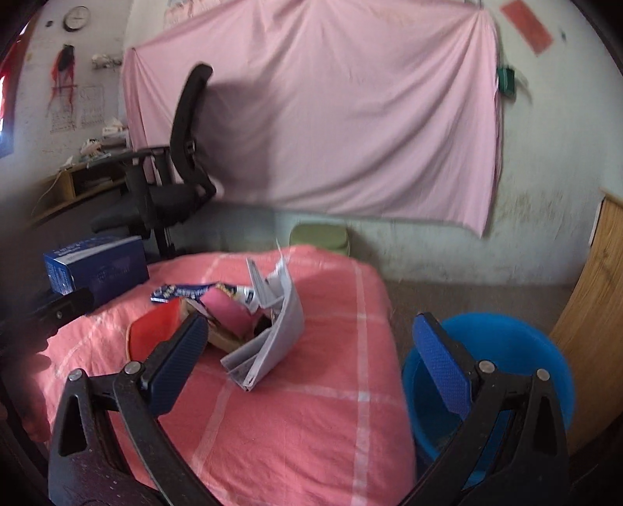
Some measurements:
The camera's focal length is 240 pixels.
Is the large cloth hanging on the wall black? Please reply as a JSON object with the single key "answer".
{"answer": "no"}
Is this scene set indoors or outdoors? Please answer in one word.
Indoors
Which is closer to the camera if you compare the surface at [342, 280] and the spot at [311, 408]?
the spot at [311, 408]
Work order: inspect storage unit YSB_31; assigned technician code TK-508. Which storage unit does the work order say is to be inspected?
The work order says that storage unit YSB_31 is to be inspected.
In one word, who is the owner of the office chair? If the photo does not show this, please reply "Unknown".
Unknown
